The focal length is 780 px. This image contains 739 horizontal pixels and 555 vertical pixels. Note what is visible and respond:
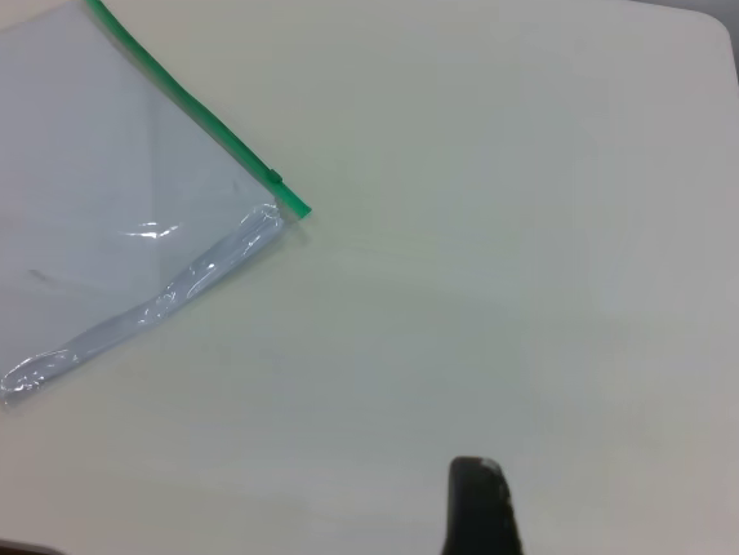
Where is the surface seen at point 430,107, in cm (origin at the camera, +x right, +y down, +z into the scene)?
(4.9, -13.7, 63.9)

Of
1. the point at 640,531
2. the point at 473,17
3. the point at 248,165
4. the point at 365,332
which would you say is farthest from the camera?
the point at 473,17

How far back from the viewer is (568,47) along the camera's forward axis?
688 millimetres

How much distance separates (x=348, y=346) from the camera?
520 mm

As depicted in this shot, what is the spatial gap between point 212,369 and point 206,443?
5.0 cm

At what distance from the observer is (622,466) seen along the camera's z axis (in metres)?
0.491

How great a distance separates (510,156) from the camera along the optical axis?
0.618 m

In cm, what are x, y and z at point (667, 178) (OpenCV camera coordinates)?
(22.9, -7.6, 61.8)

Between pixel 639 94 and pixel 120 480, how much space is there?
0.501 meters

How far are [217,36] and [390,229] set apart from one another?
237 millimetres

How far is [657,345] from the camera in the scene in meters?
0.539

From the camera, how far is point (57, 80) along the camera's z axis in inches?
24.51

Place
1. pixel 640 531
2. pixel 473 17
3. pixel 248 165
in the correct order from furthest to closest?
pixel 473 17 > pixel 248 165 > pixel 640 531

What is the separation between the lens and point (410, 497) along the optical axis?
47.0cm

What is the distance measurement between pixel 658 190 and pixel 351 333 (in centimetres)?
26.8

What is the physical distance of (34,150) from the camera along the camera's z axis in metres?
0.585

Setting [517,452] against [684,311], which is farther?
[684,311]

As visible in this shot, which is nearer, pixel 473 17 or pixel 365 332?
pixel 365 332

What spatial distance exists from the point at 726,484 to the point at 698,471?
0.018 meters

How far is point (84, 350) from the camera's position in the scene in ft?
1.652

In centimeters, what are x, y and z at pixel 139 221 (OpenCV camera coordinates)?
(-16.4, -4.0, 55.9)

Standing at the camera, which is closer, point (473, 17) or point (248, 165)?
point (248, 165)

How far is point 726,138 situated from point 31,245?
21.13 inches
